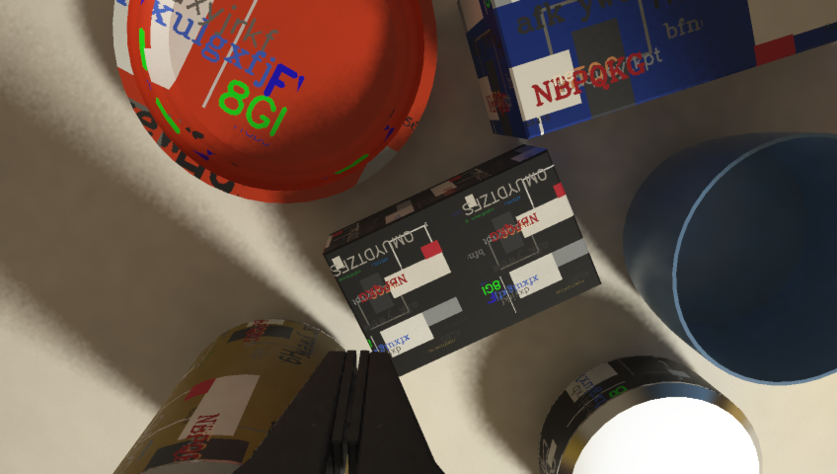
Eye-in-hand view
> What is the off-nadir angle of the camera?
12 degrees.
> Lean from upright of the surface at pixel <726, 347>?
5 degrees.
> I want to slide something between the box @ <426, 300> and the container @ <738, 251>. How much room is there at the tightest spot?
0.7 inches.
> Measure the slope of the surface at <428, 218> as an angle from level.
0 degrees.
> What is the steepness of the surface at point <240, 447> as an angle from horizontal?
90 degrees.
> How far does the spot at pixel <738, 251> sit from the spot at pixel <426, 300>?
5.5 inches.
